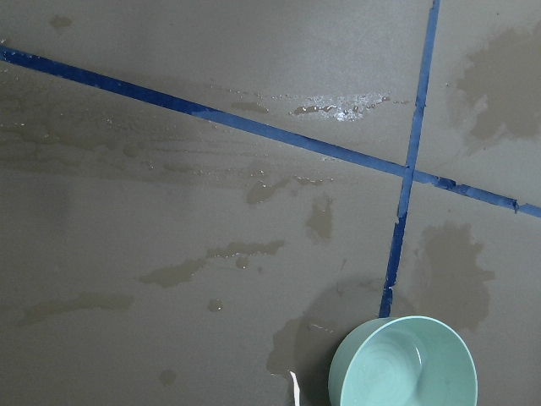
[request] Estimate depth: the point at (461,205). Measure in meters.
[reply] around 0.363 meters
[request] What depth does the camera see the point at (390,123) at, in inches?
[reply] around 13.6 inches
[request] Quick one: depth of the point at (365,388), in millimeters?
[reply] around 321 millimeters
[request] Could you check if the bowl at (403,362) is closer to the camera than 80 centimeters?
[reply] yes
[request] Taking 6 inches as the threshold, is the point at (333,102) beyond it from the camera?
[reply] yes
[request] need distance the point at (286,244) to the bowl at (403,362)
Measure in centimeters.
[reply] around 14.3 centimeters
